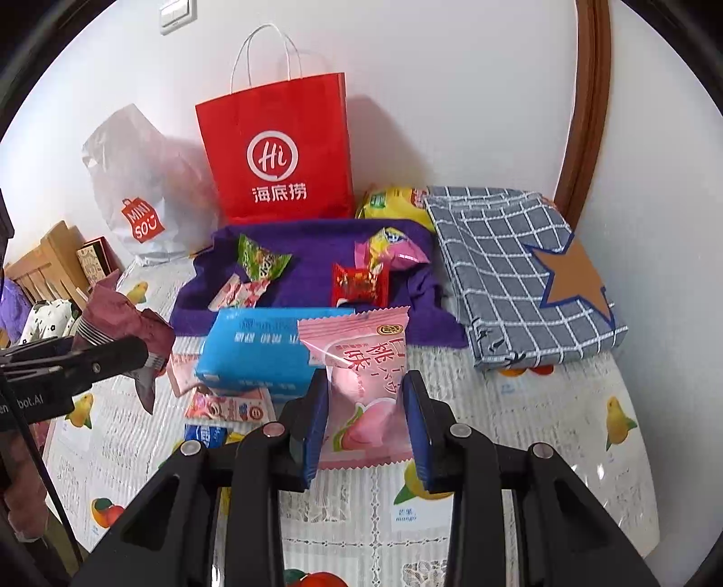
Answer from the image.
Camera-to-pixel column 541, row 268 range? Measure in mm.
363 millimeters
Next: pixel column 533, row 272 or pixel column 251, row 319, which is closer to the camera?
pixel column 251, row 319
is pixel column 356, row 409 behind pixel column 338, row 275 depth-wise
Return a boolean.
false
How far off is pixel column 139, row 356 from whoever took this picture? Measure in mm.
116 millimeters
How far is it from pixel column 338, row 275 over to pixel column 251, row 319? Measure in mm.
119 millimeters
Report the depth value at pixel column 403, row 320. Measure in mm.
126 millimeters
